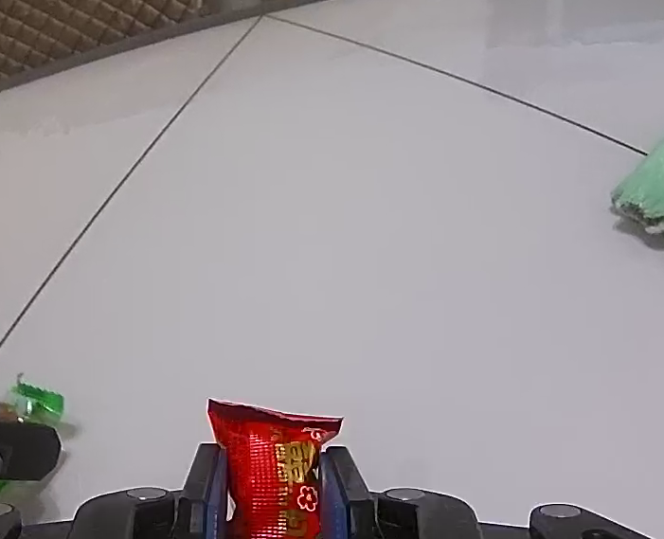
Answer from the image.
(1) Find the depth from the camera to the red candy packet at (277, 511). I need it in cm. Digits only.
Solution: 13.4
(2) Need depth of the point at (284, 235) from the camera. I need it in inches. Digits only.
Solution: 11.5
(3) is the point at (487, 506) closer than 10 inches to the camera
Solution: Yes.
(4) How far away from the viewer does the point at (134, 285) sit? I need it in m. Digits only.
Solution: 0.284
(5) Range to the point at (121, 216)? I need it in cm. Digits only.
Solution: 31.9
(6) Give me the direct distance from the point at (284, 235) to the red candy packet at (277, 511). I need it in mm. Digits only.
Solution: 171
